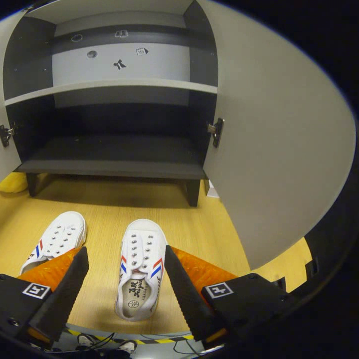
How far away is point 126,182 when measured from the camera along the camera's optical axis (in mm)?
429

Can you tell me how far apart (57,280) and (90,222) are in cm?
25.6

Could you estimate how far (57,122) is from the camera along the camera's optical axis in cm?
40.0

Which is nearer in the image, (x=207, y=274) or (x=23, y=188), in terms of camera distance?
(x=207, y=274)

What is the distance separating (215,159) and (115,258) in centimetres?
27.1

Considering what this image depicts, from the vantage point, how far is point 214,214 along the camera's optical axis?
39.2 centimetres

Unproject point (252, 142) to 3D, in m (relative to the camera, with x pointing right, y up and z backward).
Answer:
(0.098, 0.052, -0.188)

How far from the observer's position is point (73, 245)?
197mm

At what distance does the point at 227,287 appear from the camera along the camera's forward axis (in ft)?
0.232

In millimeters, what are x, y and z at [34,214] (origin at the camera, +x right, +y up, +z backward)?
(-333, -97, -250)

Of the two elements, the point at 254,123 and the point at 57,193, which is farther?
the point at 57,193

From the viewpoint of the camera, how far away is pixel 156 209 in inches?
14.48

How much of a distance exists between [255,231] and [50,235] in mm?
319

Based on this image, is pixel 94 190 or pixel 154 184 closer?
pixel 94 190

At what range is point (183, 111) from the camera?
0.496m

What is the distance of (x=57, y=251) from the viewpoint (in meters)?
0.172

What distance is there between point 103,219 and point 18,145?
0.990ft
